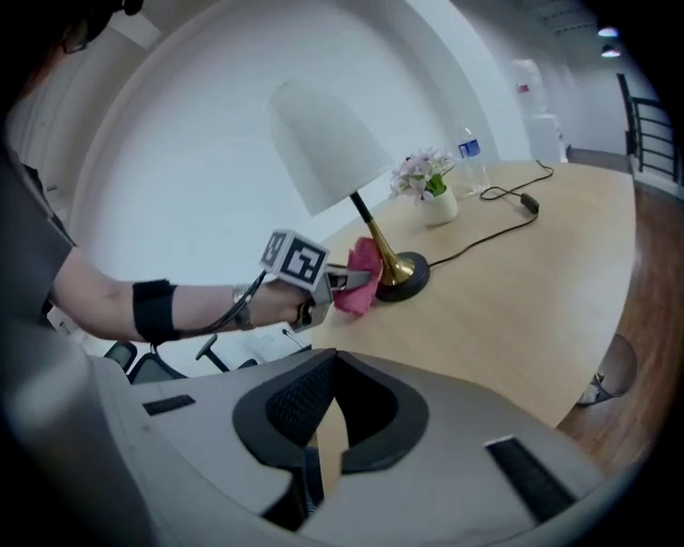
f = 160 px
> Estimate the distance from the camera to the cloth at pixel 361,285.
31.3 centimeters
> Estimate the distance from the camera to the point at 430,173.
32.3 centimeters
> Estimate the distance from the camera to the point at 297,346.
127.4 centimeters
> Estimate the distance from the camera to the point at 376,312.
30.8 centimeters
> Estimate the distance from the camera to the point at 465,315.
19.8 centimeters
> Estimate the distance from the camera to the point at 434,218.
40.3 centimeters
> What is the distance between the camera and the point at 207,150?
63.0 centimeters
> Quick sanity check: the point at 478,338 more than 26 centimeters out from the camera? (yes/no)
no
